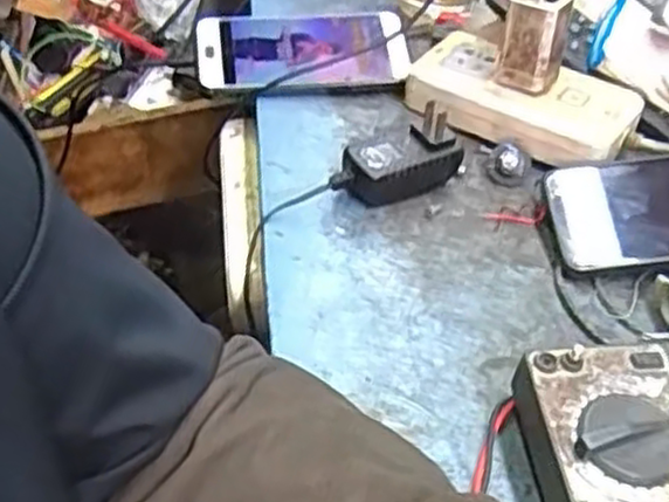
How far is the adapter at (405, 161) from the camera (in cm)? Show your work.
Edges: (333, 187), (450, 129)
Actual size parallel to the image plane ≈ 8.2 cm
Size in the image = √((450 - 333)² + (187 - 129)²) = 131 px
Focal length ≈ 850 px
Depth = focal length · actual size / size in the image = 850 · 8.2 / 131 = 53.2 cm
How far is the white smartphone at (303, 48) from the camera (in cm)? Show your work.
Edges: (194, 57), (409, 50)
Actual size parallel to the image plane ≈ 15.5 cm
Size in the image = √((409 - 194)² + (57 - 50)²) = 215 px
Depth = focal length · actual size / size in the image = 850 · 15.5 / 215 = 61.3 cm
